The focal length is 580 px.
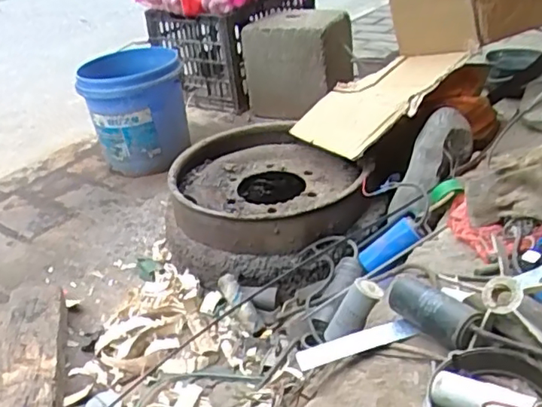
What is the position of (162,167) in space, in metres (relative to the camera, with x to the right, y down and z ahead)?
(-0.288, -0.095, 1.548)

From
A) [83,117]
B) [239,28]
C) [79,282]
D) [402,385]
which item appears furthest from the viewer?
[83,117]

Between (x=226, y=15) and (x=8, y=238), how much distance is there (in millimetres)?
1025

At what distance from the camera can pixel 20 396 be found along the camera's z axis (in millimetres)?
805

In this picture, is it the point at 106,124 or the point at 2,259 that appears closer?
the point at 2,259

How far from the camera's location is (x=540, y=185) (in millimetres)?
800

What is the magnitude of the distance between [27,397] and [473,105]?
2.964 ft

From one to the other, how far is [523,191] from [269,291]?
0.45 metres

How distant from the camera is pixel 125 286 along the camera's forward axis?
112.2 cm

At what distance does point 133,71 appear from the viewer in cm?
151.8

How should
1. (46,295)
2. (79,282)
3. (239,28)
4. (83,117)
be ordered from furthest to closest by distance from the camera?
(83,117) → (239,28) → (79,282) → (46,295)

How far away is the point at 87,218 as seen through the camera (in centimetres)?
138.2

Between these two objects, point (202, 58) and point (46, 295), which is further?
point (202, 58)

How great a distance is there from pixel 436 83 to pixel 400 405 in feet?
2.22

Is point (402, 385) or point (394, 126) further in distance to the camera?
point (394, 126)

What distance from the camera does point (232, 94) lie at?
1.93 meters

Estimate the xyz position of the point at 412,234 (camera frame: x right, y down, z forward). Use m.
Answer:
(0.220, 0.049, 0.908)

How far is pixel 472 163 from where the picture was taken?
1.06 metres

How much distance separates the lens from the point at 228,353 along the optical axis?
3.050ft

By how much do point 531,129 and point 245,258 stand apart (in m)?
0.60

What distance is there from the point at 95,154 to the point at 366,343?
4.259 feet

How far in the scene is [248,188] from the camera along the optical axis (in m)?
1.36

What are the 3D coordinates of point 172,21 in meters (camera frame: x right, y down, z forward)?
(-0.347, -0.638, 2.038)
